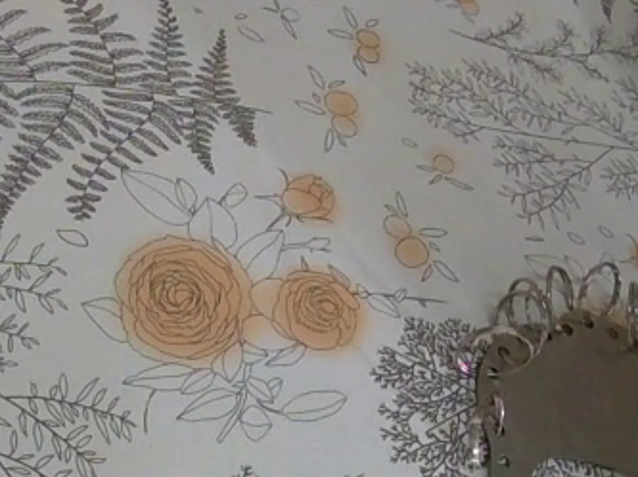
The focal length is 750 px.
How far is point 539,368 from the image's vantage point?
24.9cm

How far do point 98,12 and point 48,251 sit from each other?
9.4 centimetres

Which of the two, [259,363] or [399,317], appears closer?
[259,363]

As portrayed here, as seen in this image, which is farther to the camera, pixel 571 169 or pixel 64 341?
pixel 571 169

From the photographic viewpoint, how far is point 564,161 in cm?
30.2

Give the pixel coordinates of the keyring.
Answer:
(568, 403)

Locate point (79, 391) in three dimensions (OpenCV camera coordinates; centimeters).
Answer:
(-6.3, 4.0, 19.0)

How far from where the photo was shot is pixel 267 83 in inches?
10.45

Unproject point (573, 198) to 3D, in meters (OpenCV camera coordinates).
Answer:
(0.097, -0.015, 0.294)

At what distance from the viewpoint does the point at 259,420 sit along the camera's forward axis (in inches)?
8.06

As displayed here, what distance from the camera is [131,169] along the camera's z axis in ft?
0.750

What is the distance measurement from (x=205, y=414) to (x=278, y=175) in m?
0.086

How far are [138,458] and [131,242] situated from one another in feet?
0.209

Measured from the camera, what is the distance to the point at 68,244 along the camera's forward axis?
209mm

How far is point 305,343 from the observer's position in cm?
22.2

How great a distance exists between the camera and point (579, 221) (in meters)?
0.289

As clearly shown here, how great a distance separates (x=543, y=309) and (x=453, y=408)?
0.055 metres

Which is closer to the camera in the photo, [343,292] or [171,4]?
[343,292]
